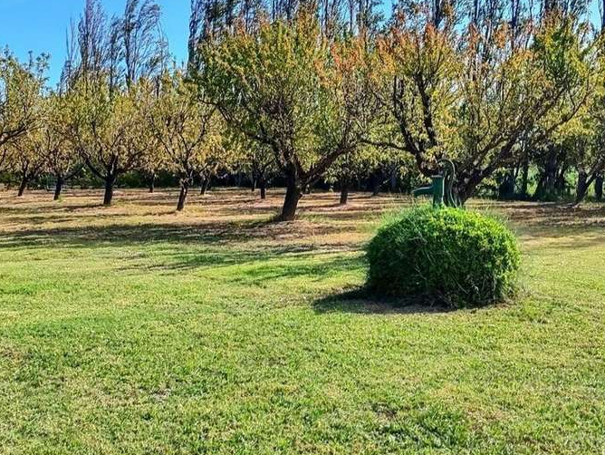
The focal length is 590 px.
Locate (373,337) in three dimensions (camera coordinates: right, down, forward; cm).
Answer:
(64, 100, 549)

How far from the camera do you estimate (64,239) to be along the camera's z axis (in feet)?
47.0

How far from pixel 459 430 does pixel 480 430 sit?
12cm

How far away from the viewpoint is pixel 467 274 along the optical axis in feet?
22.3

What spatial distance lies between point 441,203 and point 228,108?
11.4 metres

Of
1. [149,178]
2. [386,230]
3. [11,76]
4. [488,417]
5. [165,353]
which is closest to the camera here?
[488,417]

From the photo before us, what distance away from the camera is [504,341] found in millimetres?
5391

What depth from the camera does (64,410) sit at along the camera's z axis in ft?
12.7

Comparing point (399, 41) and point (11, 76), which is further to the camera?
point (11, 76)

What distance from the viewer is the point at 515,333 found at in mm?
5618

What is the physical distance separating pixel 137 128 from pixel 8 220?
7.75 meters

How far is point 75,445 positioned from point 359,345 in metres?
2.57

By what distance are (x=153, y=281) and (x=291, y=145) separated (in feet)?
31.8

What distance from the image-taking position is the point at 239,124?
17680mm

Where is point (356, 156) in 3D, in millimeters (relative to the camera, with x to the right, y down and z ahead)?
(1734, -2322, 19127)

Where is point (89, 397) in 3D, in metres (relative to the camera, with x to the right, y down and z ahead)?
(-1.47, 1.17, 4.08)

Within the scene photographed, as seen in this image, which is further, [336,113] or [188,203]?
[188,203]

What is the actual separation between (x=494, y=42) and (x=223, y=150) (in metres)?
12.8

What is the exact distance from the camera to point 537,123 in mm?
15917

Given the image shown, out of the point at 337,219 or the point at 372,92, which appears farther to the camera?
the point at 337,219

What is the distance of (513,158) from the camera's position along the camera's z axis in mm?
16905

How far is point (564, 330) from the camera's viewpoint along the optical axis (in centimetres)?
573

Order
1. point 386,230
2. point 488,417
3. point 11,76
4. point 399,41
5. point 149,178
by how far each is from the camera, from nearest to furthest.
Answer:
point 488,417, point 386,230, point 399,41, point 11,76, point 149,178
